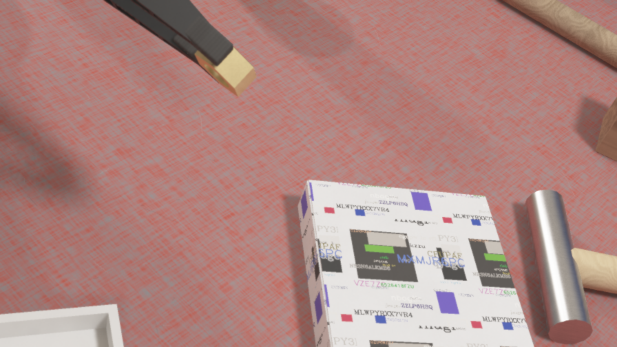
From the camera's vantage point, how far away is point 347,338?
1.591 feet

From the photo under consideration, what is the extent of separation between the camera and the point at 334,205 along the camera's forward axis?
0.552 metres

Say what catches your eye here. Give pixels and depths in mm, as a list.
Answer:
- hammer (565, 269): 563 mm
- nut (230, 71): 407 mm

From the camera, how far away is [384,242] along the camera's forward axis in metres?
0.541

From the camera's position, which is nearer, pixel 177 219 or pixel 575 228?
pixel 177 219

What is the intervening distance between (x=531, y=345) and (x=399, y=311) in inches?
3.20

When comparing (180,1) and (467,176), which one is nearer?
(180,1)

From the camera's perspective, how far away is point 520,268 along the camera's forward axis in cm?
59.2

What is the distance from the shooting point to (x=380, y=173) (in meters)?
0.621

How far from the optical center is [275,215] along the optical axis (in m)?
0.569

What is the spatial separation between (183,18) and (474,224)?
262mm

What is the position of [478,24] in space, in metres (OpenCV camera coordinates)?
(0.153, -0.134, 0.787)

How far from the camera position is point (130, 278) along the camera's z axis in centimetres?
50.8

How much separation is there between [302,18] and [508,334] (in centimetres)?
33.0

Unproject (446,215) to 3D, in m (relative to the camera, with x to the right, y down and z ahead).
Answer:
(0.090, 0.028, 0.571)

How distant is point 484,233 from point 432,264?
51 millimetres

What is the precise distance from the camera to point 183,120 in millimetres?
608

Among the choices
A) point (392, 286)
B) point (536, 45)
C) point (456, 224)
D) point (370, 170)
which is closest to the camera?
point (392, 286)
